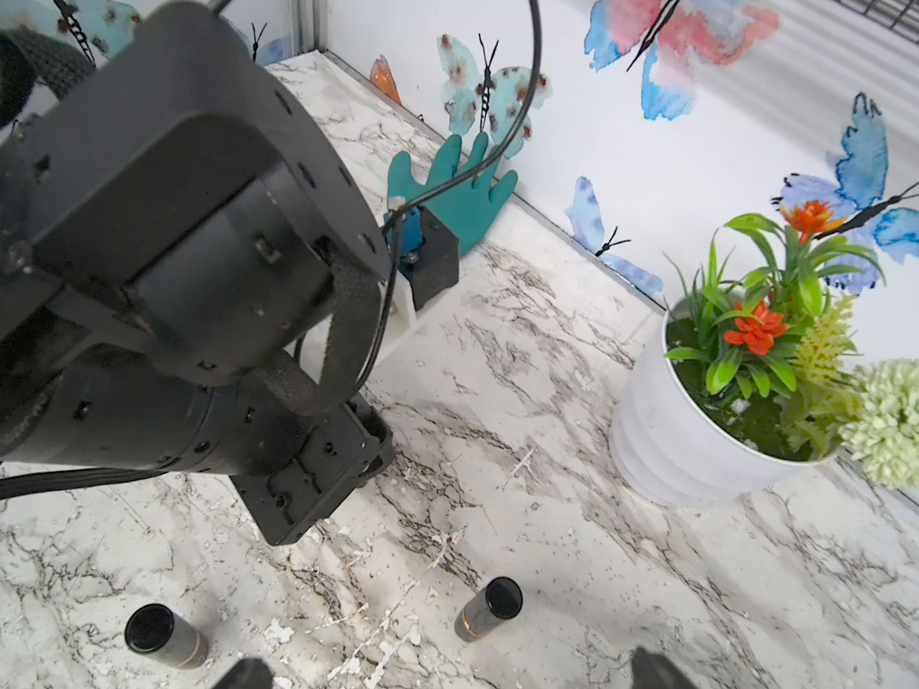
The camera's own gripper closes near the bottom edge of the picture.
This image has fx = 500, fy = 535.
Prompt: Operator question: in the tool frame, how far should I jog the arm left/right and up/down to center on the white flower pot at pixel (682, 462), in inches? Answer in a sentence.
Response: Aligning the claw with the white flower pot at pixel (682, 462) in the gripper's own frame takes 6 in right and 3 in down.

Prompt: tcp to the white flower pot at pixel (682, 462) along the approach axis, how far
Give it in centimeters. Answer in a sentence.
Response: Along the tool axis, the white flower pot at pixel (682, 462) sits beyond the tool tip by 21 cm.

